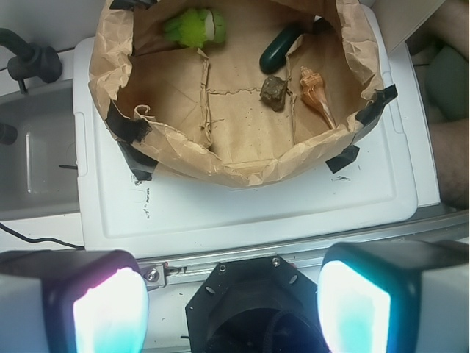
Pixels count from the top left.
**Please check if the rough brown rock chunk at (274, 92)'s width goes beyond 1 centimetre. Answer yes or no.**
Yes

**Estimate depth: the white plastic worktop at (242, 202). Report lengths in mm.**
It's about 290 millimetres away.

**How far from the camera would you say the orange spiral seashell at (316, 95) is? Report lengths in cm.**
Maybe 27.8 centimetres.

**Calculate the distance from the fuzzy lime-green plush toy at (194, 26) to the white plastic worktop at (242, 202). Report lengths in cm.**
roughly 20.9 centimetres

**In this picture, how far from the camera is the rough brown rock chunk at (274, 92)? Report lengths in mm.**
It's 273 millimetres away.

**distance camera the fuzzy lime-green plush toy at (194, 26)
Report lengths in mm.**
Approximately 267 millimetres.

